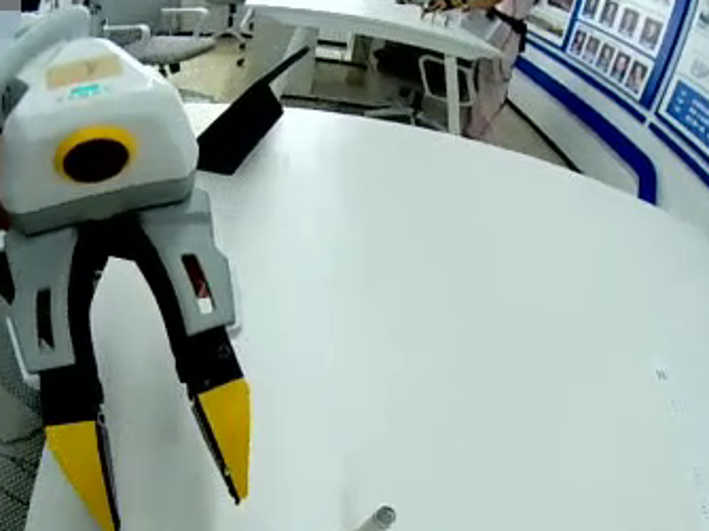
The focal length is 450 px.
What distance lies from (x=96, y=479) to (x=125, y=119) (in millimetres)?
127

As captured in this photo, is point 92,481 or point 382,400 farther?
point 382,400

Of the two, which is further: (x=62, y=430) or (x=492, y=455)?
(x=492, y=455)

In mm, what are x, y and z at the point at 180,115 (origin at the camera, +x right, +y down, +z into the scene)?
(-56, -54, 140)

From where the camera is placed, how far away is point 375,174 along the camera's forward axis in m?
0.566

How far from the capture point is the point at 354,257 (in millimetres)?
427

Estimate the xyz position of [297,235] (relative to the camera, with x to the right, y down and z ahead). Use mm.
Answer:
(-55, -29, 435)

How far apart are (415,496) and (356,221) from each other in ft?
0.955

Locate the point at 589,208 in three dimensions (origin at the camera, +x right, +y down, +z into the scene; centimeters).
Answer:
(40.5, -11.7, 69.5)

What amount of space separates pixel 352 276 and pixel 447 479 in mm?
197

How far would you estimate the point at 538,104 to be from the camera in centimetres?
337.4

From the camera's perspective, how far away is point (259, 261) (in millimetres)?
394

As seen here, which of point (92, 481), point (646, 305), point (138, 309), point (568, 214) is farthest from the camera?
point (568, 214)

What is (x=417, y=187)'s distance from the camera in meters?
0.566

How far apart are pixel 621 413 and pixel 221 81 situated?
3.143 metres

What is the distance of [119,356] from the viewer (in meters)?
0.286

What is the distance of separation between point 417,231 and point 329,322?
0.179 meters

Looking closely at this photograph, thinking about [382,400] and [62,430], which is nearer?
[62,430]

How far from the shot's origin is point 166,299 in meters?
0.173

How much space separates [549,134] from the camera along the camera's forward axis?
10.619 ft

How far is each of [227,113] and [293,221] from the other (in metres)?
0.145

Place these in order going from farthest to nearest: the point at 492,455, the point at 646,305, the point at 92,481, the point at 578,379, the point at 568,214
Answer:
1. the point at 568,214
2. the point at 646,305
3. the point at 578,379
4. the point at 492,455
5. the point at 92,481

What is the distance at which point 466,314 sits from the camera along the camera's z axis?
404 mm
